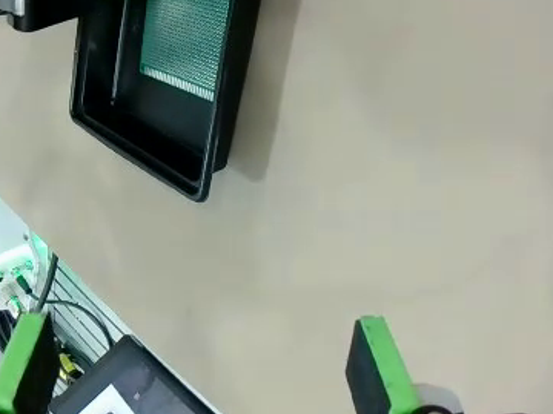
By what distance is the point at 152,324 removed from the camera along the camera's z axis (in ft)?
1.34

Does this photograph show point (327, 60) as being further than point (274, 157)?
No

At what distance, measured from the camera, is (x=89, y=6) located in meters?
0.28

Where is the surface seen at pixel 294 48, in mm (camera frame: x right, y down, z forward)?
(10, -80, 271)

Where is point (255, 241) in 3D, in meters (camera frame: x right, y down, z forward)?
(-0.012, 0.020, 0.320)

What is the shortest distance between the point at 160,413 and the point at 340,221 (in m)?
0.45

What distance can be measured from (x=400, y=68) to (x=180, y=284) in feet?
0.71

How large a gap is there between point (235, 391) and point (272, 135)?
180 millimetres

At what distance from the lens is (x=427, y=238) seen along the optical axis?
9.79 inches

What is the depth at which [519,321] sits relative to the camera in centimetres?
22.6

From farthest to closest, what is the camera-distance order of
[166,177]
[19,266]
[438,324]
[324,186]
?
[19,266], [166,177], [324,186], [438,324]

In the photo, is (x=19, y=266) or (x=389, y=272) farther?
(x=19, y=266)

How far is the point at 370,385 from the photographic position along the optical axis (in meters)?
0.12

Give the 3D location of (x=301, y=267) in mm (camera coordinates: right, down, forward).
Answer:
(14, 33, 302)

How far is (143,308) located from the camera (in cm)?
41.3

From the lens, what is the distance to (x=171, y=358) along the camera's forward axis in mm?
404

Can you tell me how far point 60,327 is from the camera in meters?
0.85

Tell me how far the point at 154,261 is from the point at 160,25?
16.8 centimetres

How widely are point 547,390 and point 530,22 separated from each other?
0.16m

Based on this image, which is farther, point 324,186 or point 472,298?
point 324,186

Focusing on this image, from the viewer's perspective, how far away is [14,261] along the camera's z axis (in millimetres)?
803

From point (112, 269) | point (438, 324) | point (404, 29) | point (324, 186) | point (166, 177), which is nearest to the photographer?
point (404, 29)

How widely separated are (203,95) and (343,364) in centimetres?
17.5
